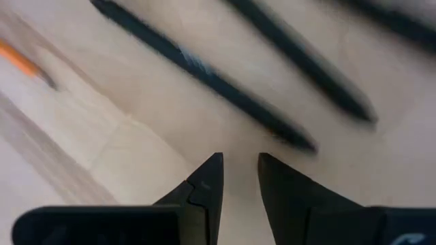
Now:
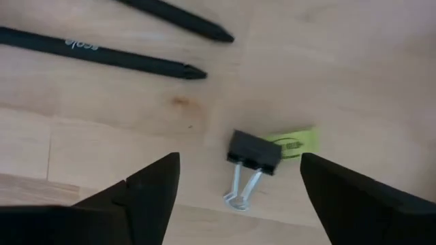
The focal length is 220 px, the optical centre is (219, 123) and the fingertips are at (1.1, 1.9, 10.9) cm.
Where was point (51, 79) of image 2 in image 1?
[147, 79]
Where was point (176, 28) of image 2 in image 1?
[304, 78]
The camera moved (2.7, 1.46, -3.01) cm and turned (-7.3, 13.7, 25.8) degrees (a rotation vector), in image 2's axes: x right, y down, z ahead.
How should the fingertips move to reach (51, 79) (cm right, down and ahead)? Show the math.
In image 1: (147, 79)
Lens distortion: small
Corrected for the turn = (147, 79) rotated by (7.3, -13.7, -25.8) degrees = (60, 97)
Shift in y = 97 - 79 = 18 px
Pixels from centre = 97 - 123 = -26 px
Depth = (focal length * move down - pixels from centre * move ahead) / shift = (220 * 1.46 - (-26) * (-3.01)) / 18 = (321.2 - 78.26) / 18 = 242.94 / 18 = 13.5 cm
Right of the camera ~ -10.5 cm
Down from the camera ~ -2.7 cm
Offset = (right, down, depth) - fingertips = (-10.5, -2.7, 13.5) - (1.1, 1.9, 10.9) = (-11.6, -4.6, 2.6) cm
Between the fingers? no
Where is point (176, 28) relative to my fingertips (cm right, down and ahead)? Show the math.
In image 1: (304, 78)
Lens distortion: small
Corrected for the turn = (304, 78) rotated by (7.3, -13.7, -25.8) degrees = (218, 30)
Shift in x = 218 - 176 = 42 px
Pixels from centre = 218 - 219 = -1 px
Depth = (focal length * move right - pixels from centre * move ahead) / shift = (220 * 2.7 - (-1) * (-3.01)) / 42 = (594 - 3.01) / 42 = 590.99 / 42 = 14.1 cm
Right of the camera = (x - centre x) * depth / focal length = (176 - 219) * 14.1 / 220 = -2.8 cm
Down from the camera = (y - centre y) * depth / focal length = (28 - 123) * 14.1 / 220 = -6.1 cm
Offset = (right, down, depth) - fingertips = (-2.8, -6.1, 14.1) - (1.1, 1.9, 10.9) = (-3.9, -8.0, 3.2) cm
Between the fingers? no
